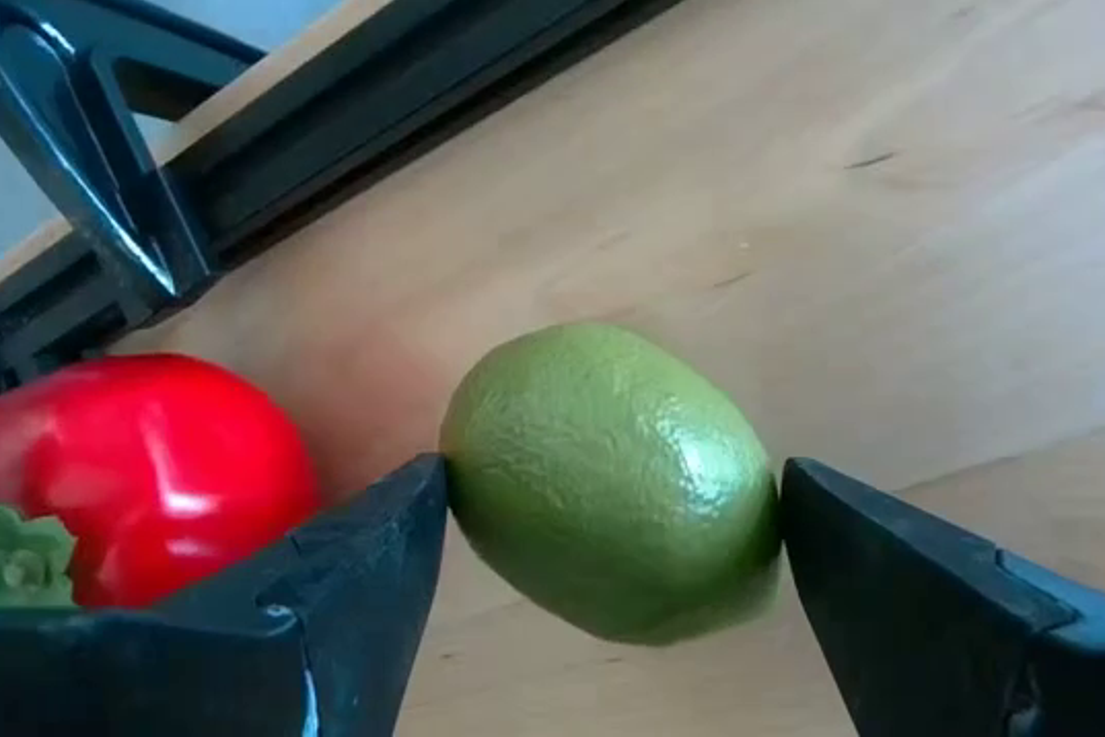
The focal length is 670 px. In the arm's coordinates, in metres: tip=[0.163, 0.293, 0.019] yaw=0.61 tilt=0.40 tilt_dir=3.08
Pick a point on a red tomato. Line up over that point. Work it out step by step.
Red tomato: at (110, 480)
Spot straight below the gripper: (598, 489)
Gap right in the image ≈ -0.078 m
Gap up in the image ≈ 0.001 m
Image right, in the arm's axes = (cos(yaw), sin(yaw)) = (cos(0.61), sin(0.61)) = (0.820, 0.573)
Image up, in the arm's axes = (-sin(yaw), cos(yaw)) = (-0.573, 0.820)
Move = gap right × image right + gap up × image up = -0.078 × (0.820, 0.573) + 0.001 × (-0.573, 0.820) = (-0.065, -0.044) m
Target = tip + move = (0.163, 0.293) + (-0.065, -0.044) = (0.098, 0.249) m
Length of the move = √((-0.065)² + (-0.044)²) = 0.078 m
Already lined up (within 0.02 m)? 0.078 ≥ 0.02, so no
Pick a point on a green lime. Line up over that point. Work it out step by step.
Green lime: at (610, 480)
Spot straight below the gripper: (598, 489)
Gap right in the image ≈ 0.004 m
Gap up in the image ≈ 0.004 m
Image right, in the arm's axes = (cos(yaw), sin(yaw)) = (cos(0.61), sin(0.61)) = (0.820, 0.573)
Image up, in the arm's axes = (-sin(yaw), cos(yaw)) = (-0.573, 0.820)
Move = gap right × image right + gap up × image up = 0.004 × (0.820, 0.573) + 0.004 × (-0.573, 0.820) = (0.001, 0.006) m
Target = tip + move = (0.163, 0.293) + (0.001, 0.006) = (0.164, 0.299) m
Length of the move = √(0.001² + 0.006²) = 0.006 m
Already lined up (within 0.02 m)? 0.006 < 0.02, so yes
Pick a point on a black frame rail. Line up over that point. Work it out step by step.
Black frame rail: at (387, 130)
Spot straight below the gripper: (598, 489)
Gap right in the image ≈ -0.045 m
Gap up in the image ≈ 0.065 m
Image right, in the arm's axes = (cos(yaw), sin(yaw)) = (cos(0.61), sin(0.61)) = (0.820, 0.573)
Image up, in the arm's axes = (-sin(yaw), cos(yaw)) = (-0.573, 0.820)
Move = gap right × image right + gap up × image up = -0.045 × (0.820, 0.573) + 0.065 × (-0.573, 0.820) = (-0.074, 0.028) m
Target = tip + move = (0.163, 0.293) + (-0.074, 0.028) = (0.089, 0.321) m
Length of the move = √((-0.074)² + 0.028²) = 0.079 m
Already lined up (within 0.02 m)? 0.079 ≥ 0.02, so no
